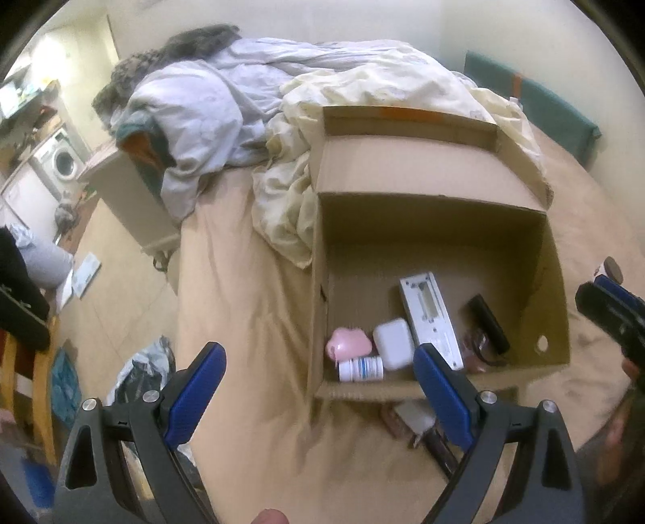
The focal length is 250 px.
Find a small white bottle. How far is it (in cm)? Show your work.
Pixel: (368, 368)
Opposite edges: (338, 370), (383, 367)
Size in the image = √((383 − 338)² + (370 − 367)²) = 45 px
Actual size ≈ 4.8 cm
Distance = focal length × actual size ÷ size in the image = 250 × 4.8 ÷ 45 = 26.7 cm
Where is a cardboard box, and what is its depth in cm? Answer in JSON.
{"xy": [417, 192], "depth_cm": 22.3}
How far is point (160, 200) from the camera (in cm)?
43.7
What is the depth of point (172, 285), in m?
0.814
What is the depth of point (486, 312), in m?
0.257
